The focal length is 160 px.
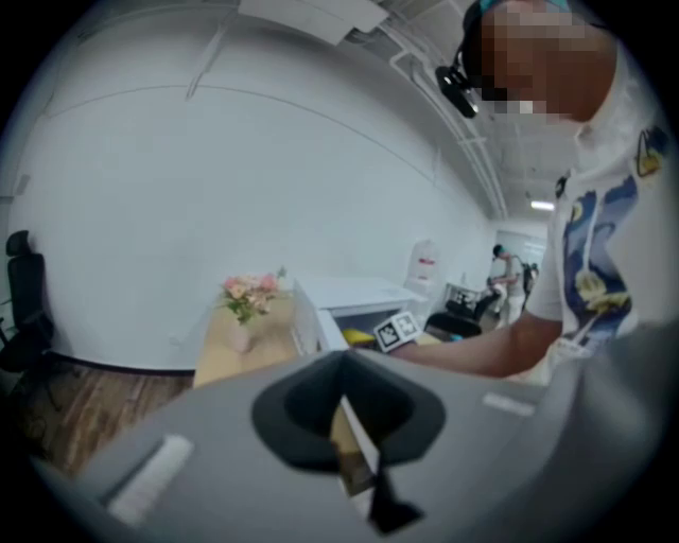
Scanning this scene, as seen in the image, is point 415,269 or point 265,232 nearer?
point 265,232

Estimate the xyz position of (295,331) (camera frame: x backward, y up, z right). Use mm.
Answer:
(-549, -214, -163)

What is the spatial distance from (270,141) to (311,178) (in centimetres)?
37.6

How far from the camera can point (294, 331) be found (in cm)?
56.4

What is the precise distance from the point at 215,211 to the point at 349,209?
94.7 centimetres

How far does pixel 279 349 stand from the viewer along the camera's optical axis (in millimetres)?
527

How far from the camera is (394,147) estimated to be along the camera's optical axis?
133.7 cm

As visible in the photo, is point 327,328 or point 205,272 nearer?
point 327,328

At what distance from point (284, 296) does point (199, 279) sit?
0.556 meters

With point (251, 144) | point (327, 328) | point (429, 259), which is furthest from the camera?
point (429, 259)

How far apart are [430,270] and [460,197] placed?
1.775 m

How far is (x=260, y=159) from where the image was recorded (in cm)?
81.9

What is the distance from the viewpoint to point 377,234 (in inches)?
57.37

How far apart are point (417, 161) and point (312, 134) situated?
130.1 centimetres

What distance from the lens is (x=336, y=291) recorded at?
49.6 centimetres

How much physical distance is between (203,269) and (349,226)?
1093 mm

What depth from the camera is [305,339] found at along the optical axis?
443 millimetres

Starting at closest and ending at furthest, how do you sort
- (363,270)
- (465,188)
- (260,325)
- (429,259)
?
1. (260,325)
2. (363,270)
3. (429,259)
4. (465,188)

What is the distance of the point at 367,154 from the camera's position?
3.953ft

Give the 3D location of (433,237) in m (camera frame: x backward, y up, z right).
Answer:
(-2.002, 0.493, 1.280)

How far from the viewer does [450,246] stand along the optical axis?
92.40 inches

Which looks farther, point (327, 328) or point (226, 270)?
point (226, 270)

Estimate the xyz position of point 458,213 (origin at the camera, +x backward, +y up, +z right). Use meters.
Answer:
(-2.317, 1.026, 2.053)
